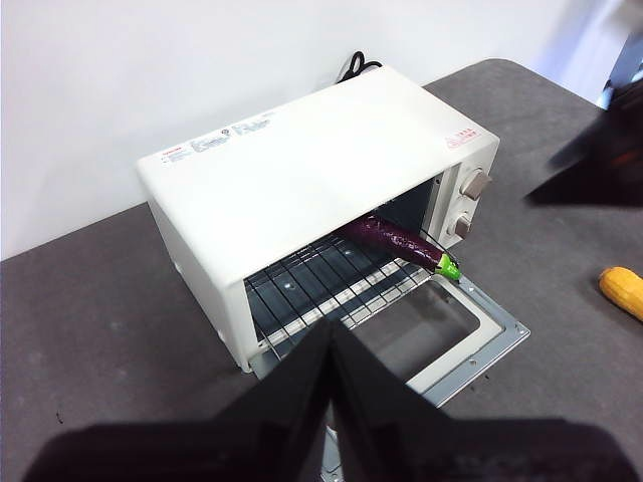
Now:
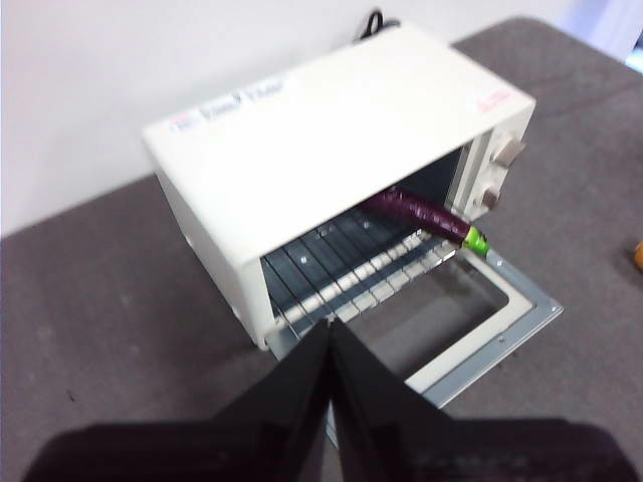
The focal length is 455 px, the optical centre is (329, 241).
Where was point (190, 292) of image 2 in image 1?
[177, 317]
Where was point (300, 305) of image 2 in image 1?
[283, 329]
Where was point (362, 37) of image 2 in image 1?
[345, 78]
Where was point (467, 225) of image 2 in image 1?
[441, 252]
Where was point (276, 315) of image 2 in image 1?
[260, 339]
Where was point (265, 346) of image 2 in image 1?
[249, 369]
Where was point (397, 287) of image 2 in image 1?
[375, 311]
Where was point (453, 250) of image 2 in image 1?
[428, 276]
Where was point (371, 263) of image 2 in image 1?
[351, 289]
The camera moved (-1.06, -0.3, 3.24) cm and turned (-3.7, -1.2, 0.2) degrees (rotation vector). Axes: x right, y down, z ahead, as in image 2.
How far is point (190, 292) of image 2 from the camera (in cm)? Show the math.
In image 1: (177, 317)
Lens distortion: small
With the camera's turn undone = (177, 317) rotated by (3.7, 1.2, -0.2) degrees = (189, 287)
Disparity in y = 287 - 292 = -5 px, too small to triangulate
Depth by eye ~ 58.8 cm
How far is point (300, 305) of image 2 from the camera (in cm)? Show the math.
In image 1: (283, 329)
Lens distortion: small
With the camera's turn undone = (283, 329) rotated by (3.7, 1.2, -0.2) degrees = (293, 299)
Disparity in x = 293 - 300 = -7 px, too small to triangulate
Depth by eye ~ 51.7 cm
